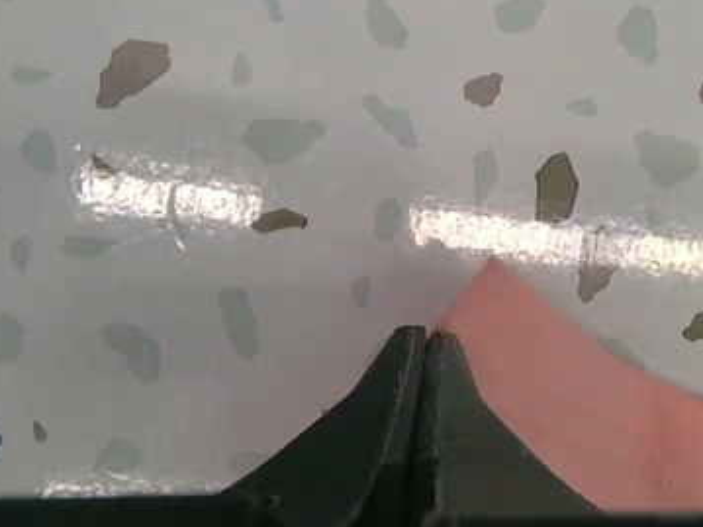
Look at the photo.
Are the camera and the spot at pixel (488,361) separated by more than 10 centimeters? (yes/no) Yes
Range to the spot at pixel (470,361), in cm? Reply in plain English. From the lens, the spot at pixel (470,361) is about 20.5 centimeters away.
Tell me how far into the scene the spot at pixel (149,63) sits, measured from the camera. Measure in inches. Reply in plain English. The spot at pixel (149,63) has a depth from the camera of 8.0 inches.
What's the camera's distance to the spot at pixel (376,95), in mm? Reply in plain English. The spot at pixel (376,95) has a depth from the camera of 203 millimeters.
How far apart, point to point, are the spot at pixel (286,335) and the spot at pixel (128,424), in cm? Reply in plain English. The direct distance between the spot at pixel (286,335) and the spot at pixel (128,424) works out to 4.6 centimeters.
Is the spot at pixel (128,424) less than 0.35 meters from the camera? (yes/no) Yes
